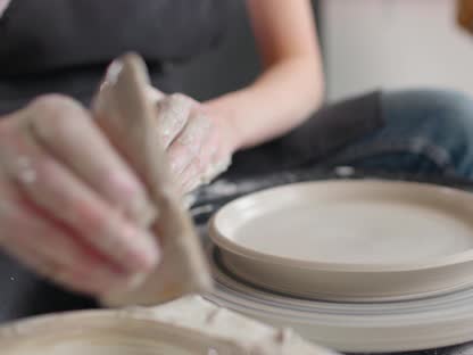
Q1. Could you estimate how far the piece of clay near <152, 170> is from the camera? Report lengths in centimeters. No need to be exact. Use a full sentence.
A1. The piece of clay near <152, 170> has a depth from the camera of 53 centimeters.

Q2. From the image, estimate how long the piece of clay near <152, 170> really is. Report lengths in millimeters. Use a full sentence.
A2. Measured end to end, the piece of clay near <152, 170> is approximately 130 millimeters.

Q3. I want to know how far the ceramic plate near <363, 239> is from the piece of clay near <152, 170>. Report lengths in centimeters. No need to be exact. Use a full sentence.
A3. The vector from the ceramic plate near <363, 239> to the piece of clay near <152, 170> has a length of 26 centimeters.

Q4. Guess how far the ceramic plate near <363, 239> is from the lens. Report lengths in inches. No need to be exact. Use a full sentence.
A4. From where the picture was taken, the ceramic plate near <363, 239> is about 30 inches away.

